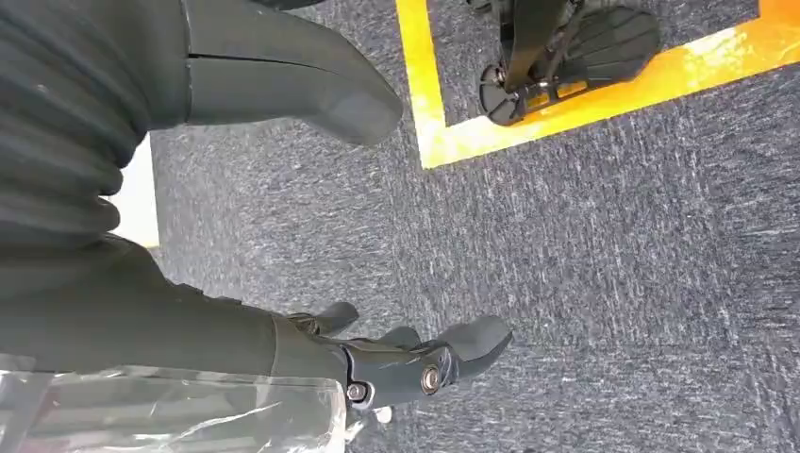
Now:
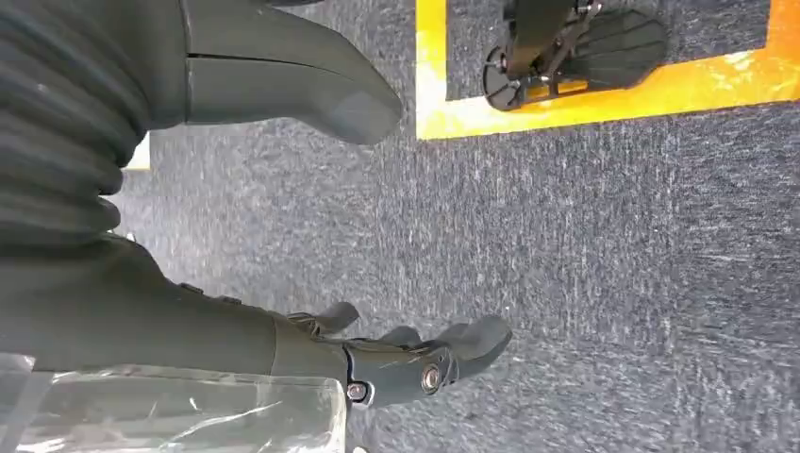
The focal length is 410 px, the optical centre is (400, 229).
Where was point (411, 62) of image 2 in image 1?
[406, 96]
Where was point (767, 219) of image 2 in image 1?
out of view
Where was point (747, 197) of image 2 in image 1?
[780, 165]
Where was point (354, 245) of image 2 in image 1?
[374, 287]
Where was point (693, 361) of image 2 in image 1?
[765, 350]
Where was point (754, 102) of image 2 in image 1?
[762, 70]
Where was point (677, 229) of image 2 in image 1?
[712, 211]
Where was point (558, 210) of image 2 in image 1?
[581, 214]
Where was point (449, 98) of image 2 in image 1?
[449, 124]
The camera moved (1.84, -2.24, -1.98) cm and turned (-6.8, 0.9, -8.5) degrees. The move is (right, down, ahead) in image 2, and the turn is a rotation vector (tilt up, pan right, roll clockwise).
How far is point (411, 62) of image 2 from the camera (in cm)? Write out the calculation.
In image 1: (406, 96)
Lens distortion: small
Without the rotation = (406, 96) rotated by (6.8, -0.9, 8.5) degrees = (424, 42)
Disparity in y = 42 - 62 = -20 px
Pixels from centre = 42 - 229 = -187 px
Depth = (focal length × move down - pixels from centre × move ahead) / disparity = (410 × (-2.24) - (-187) × (-1.98)) / (-20) = (-918.4 - 370.26) / (-20) = -1288.66 / (-20) = 64.4 cm
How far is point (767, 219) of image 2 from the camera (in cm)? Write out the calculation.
In image 1: out of view, so can't triangulate
Estimated depth ≈ 41.8 cm
